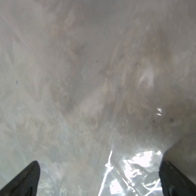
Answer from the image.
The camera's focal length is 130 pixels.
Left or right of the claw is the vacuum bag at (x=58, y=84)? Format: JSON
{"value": "left"}
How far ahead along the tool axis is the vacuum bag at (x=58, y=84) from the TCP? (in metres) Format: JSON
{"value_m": 0.050}
